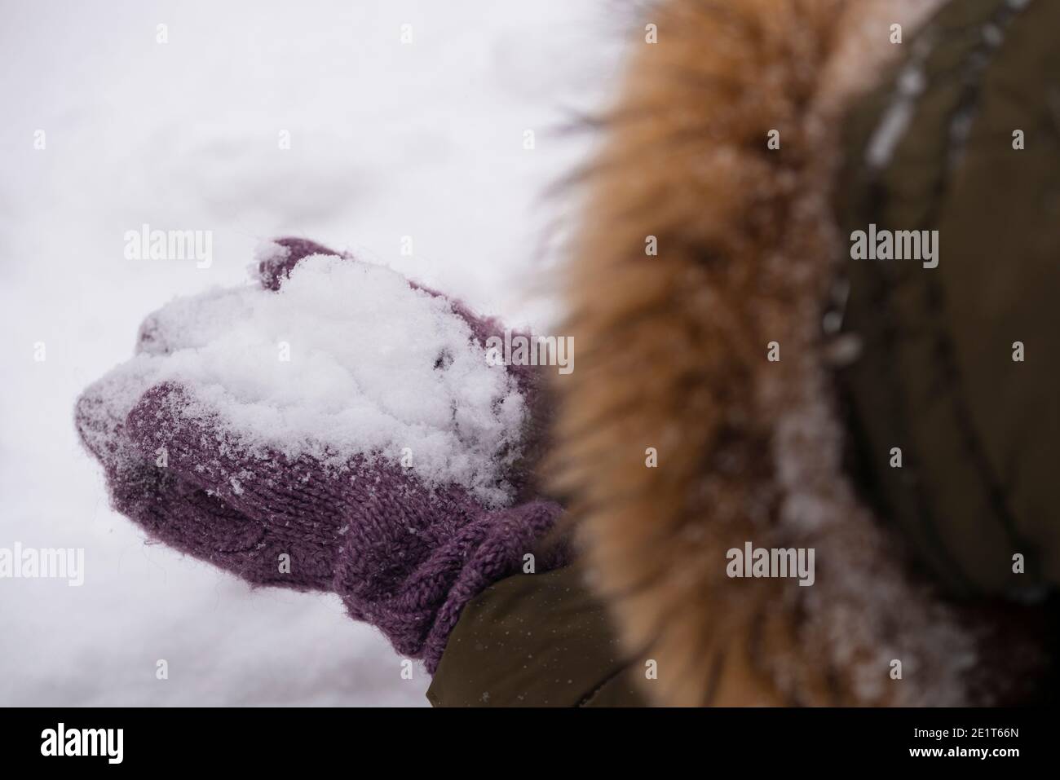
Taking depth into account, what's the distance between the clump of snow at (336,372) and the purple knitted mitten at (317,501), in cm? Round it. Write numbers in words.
six centimetres
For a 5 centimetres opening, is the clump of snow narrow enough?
nope
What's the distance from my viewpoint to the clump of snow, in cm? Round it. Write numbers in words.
forty-six centimetres
